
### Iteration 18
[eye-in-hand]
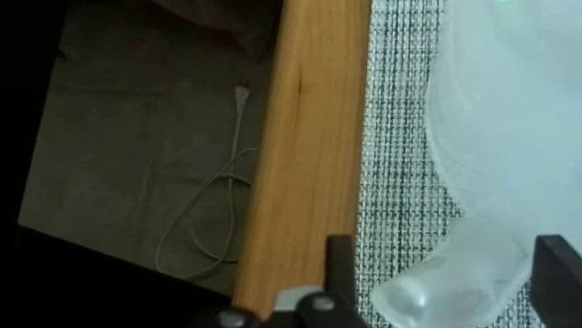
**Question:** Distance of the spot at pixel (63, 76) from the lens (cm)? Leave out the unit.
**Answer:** 102.7

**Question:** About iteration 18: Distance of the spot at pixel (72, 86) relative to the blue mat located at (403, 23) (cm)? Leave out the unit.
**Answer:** 87.4


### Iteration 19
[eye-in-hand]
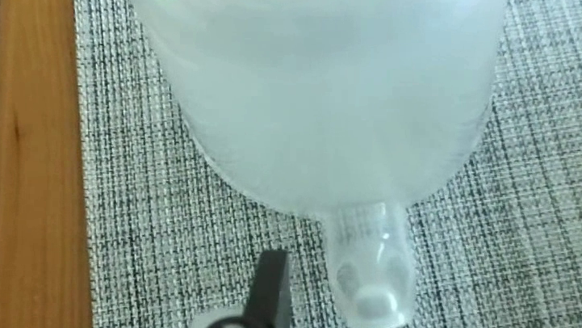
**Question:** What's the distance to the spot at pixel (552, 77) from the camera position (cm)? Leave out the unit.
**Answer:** 23.8


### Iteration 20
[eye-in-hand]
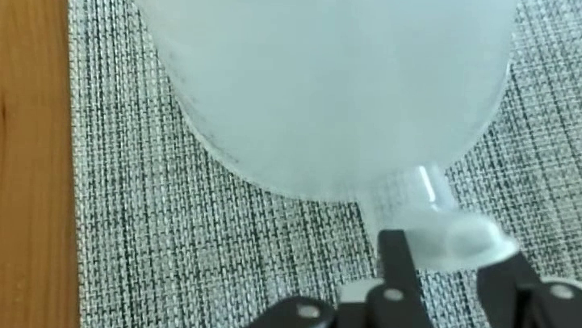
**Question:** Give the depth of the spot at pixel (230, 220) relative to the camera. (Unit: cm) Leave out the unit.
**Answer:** 21.3


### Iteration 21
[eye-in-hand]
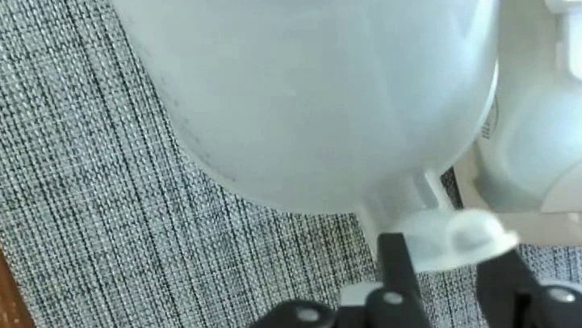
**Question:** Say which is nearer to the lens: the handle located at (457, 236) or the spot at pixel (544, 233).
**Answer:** handle located at (457, 236)

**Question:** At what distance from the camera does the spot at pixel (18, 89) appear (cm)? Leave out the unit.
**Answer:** 26.9

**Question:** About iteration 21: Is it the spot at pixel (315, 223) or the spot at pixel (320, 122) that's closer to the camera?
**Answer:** spot at pixel (320, 122)

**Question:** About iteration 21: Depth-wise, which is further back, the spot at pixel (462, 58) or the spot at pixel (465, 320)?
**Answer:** spot at pixel (465, 320)


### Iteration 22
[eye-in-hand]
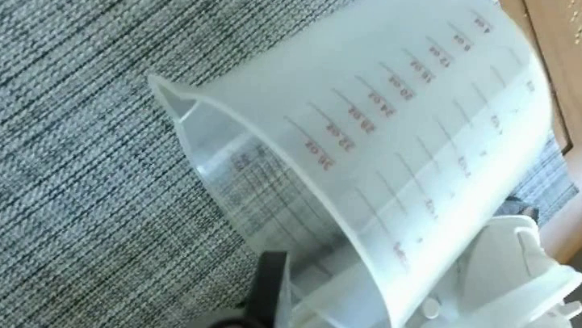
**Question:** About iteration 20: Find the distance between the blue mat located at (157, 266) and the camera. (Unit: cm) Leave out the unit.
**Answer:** 21.0


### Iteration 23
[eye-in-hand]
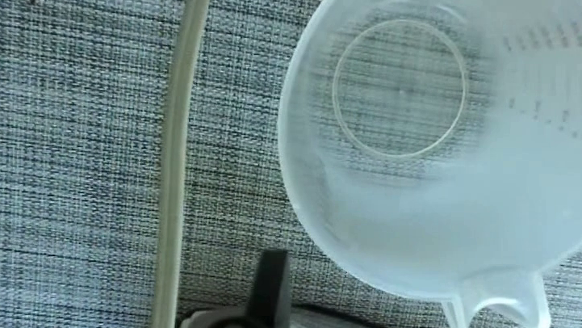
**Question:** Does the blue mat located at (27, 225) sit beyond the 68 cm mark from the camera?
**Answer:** no

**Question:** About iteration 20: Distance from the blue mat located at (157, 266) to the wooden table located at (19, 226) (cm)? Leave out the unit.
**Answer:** 5.4

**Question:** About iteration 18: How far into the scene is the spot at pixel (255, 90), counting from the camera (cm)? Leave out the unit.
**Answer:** 93.5

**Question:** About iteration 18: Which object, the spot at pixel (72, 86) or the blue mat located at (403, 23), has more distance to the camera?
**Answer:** spot at pixel (72, 86)

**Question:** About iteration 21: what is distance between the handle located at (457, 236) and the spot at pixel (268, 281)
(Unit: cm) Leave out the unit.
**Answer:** 15.9

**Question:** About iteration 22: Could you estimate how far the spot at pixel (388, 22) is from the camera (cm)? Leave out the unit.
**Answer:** 21.6

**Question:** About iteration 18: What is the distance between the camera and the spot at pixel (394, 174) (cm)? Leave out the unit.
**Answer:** 22.7

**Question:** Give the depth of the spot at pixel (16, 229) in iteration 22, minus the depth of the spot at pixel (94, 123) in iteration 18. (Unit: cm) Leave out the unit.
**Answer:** -73.1

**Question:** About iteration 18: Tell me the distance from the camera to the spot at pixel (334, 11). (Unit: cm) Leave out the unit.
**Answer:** 25.7

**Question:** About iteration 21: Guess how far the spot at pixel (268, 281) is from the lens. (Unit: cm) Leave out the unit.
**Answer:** 30.3

